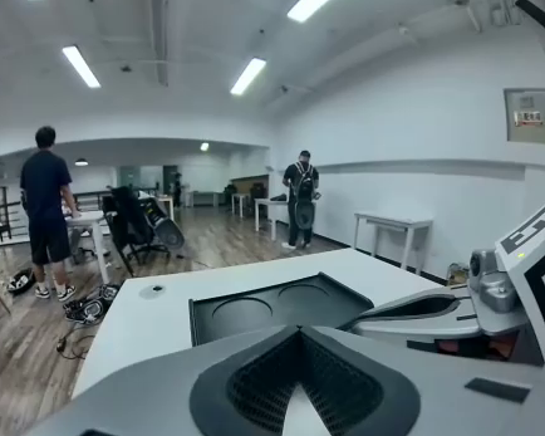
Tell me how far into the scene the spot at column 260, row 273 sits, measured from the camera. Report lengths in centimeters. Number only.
52.6
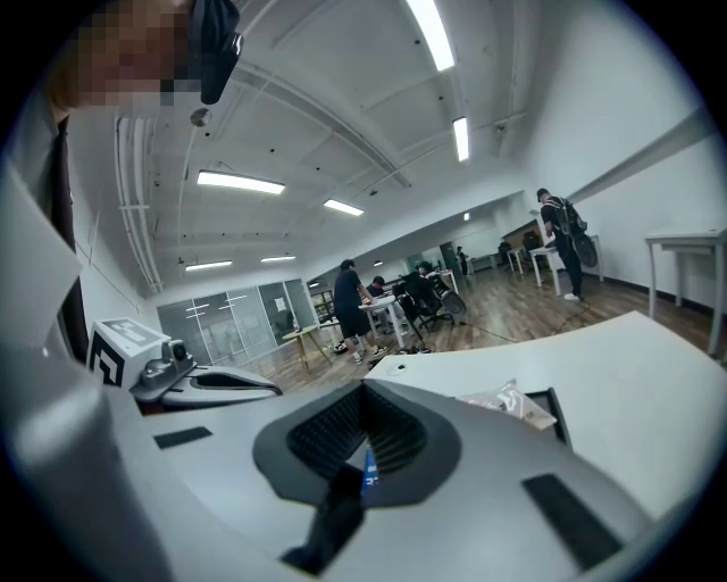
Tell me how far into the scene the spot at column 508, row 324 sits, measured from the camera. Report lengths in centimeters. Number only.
188.5
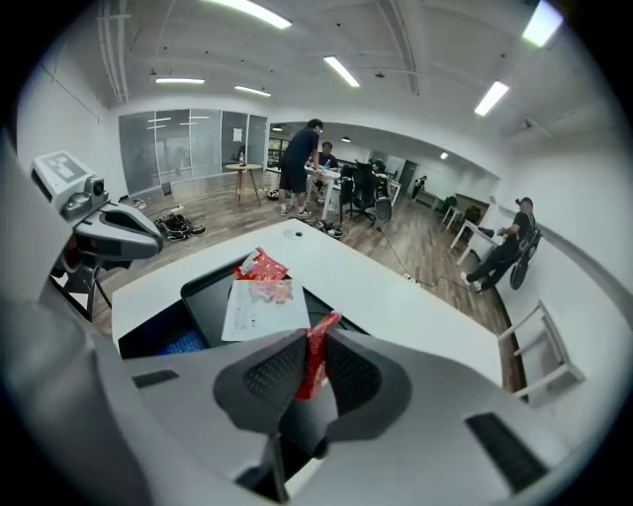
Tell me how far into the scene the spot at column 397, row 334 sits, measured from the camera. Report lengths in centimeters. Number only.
24.8
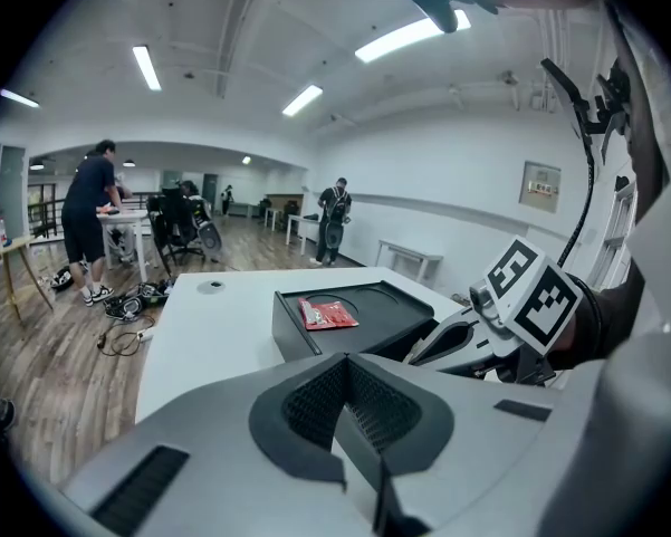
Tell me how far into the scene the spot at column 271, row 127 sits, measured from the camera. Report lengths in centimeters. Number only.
330.8
